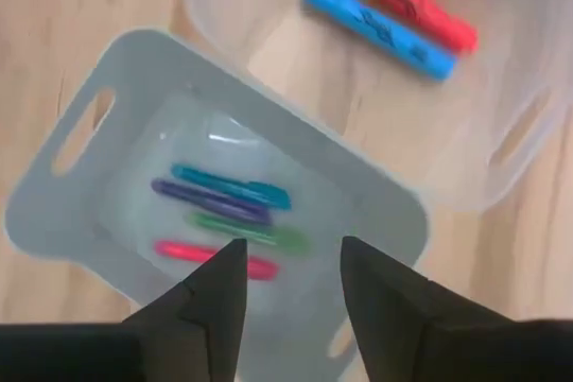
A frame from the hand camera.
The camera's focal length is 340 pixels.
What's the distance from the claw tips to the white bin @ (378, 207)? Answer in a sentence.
Measured at the fingertips, my distance to the white bin @ (378, 207) is 13.9 centimetres.
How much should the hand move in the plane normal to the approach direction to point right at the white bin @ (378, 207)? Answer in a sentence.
The in-plane displacement from the gripper axis to the white bin @ (378, 207) amounts to 6.7 centimetres to the right and 3.4 centimetres down.
